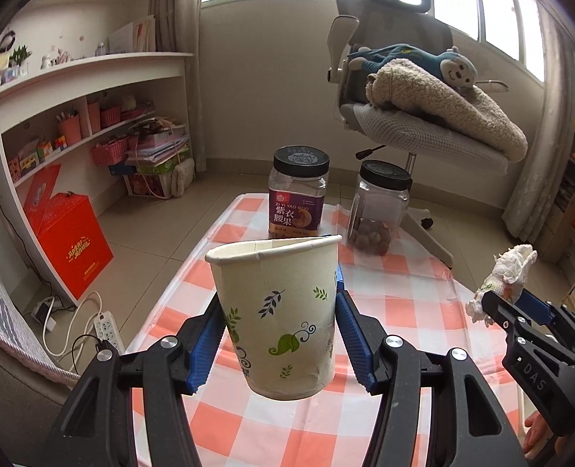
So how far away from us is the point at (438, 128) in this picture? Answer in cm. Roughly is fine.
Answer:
40 centimeters from the camera.
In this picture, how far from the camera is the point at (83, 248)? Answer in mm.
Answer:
Looks like 588 millimeters.
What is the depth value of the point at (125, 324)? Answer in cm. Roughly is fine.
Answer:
It's 54 centimeters away.
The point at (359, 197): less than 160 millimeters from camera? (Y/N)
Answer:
N
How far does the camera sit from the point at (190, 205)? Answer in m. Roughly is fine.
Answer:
It's roughly 1.07 meters from the lens.
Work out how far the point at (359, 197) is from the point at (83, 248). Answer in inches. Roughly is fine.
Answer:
Close to 35 inches.
